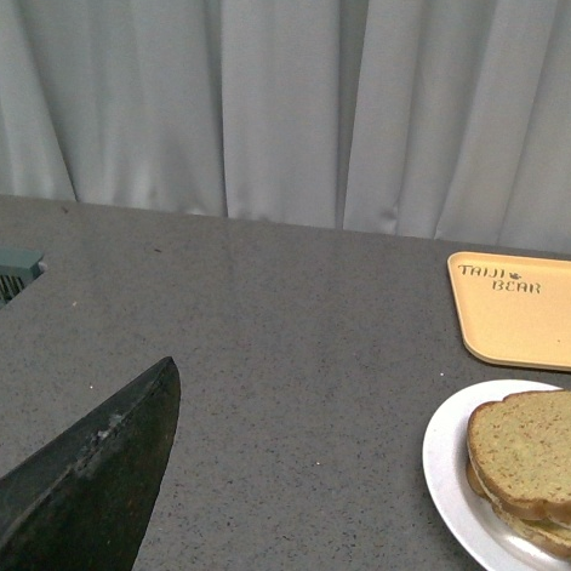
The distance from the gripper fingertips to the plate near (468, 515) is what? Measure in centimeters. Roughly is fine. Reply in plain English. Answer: Straight-line range from the fingertips to the plate near (468, 515): 30 cm.
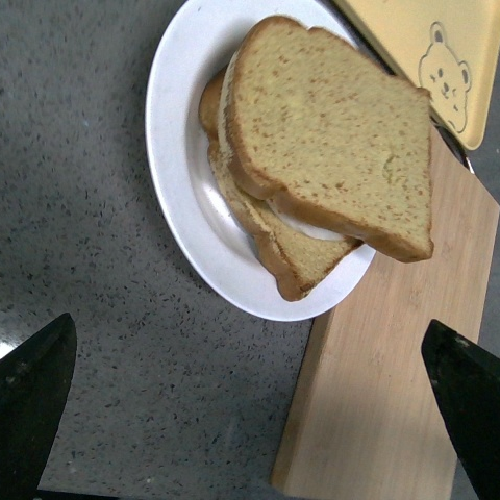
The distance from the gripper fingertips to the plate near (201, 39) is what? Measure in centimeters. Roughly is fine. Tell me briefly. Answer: Straight-line range from the fingertips to the plate: 18 cm.
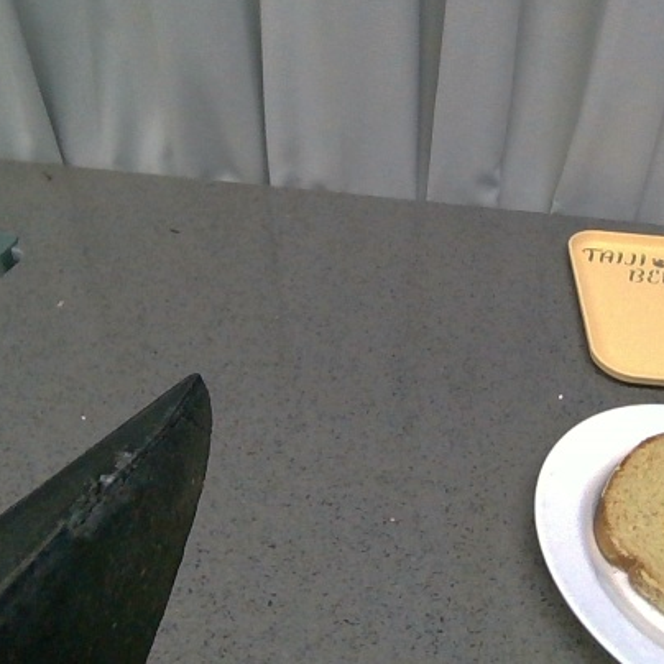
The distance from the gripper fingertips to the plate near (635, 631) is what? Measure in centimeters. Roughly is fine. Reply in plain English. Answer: Straight-line range from the fingertips to the plate near (635, 631): 30 cm.
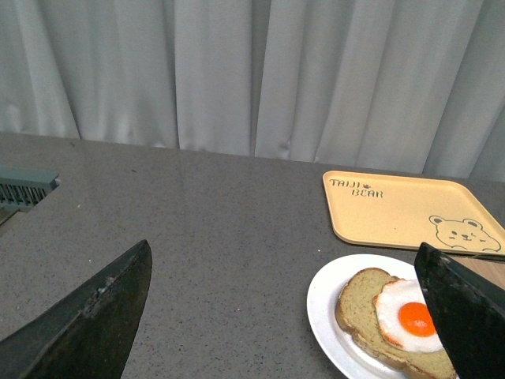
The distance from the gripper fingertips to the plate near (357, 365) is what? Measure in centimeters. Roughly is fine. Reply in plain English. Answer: Straight-line range from the fingertips to the plate near (357, 365): 29 cm.
